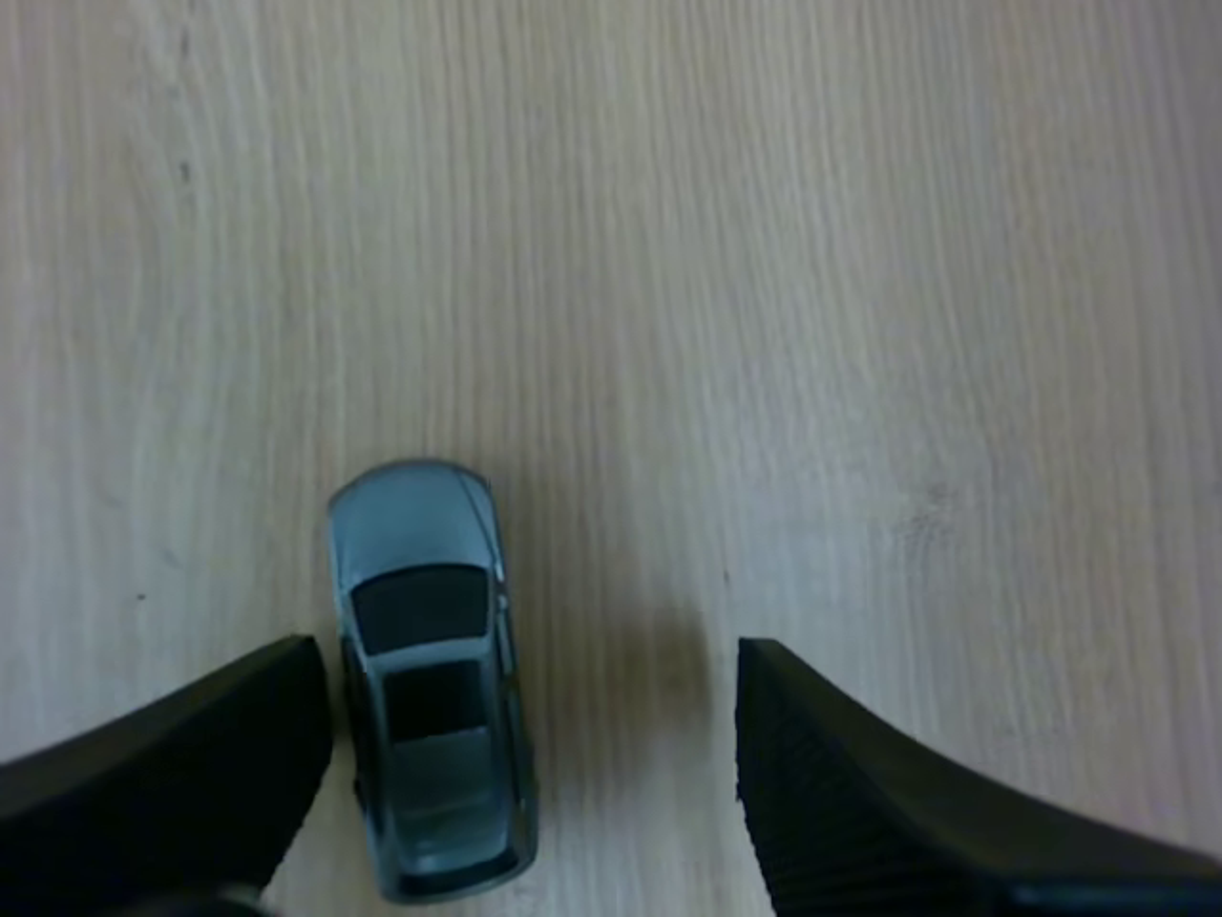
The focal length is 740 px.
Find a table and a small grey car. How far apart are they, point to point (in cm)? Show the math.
Table: at (800, 289), depth ≈ 14.4 cm
Small grey car: at (430, 707), depth ≈ 10.6 cm
Offset across the image ≈ 9.3 cm
Depth offset = 14.4 - 10.6 = 3.8 cm
Total distance = sqrt(offset across the image^2 + depth offset^2) = sqrt(9.3^2 + 3.8^2) = 10.0 cm
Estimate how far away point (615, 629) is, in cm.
13.3
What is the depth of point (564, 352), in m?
0.135
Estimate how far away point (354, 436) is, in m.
0.128
